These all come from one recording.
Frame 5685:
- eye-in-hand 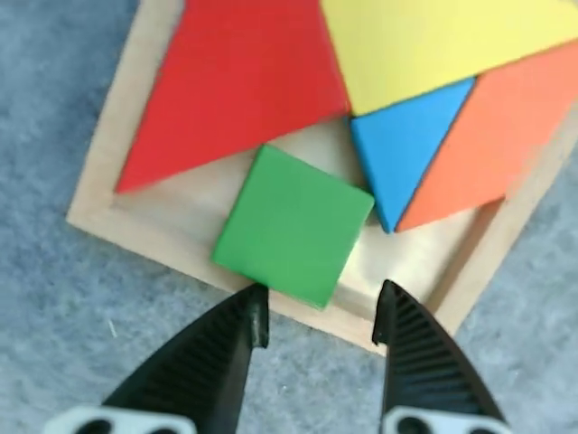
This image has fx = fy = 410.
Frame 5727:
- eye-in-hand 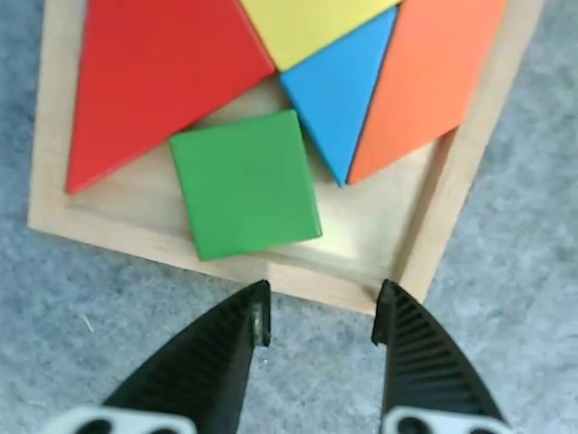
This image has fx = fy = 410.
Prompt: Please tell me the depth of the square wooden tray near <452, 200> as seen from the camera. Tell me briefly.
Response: Maybe 11.8 centimetres.

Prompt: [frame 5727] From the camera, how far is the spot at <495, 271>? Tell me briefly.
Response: 13.2 centimetres from the camera.

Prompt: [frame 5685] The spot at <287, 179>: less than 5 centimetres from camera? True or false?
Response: false

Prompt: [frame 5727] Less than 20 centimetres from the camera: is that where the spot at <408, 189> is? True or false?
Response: true

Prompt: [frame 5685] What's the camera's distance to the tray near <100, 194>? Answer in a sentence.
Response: The camera is 11.5 centimetres from the tray near <100, 194>.

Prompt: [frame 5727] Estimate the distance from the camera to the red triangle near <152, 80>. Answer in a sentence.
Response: Its depth is about 10.6 centimetres.

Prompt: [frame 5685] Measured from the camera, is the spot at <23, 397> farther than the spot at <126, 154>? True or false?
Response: true

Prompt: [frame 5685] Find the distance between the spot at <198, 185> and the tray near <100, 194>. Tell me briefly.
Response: Roughly 2.7 centimetres.

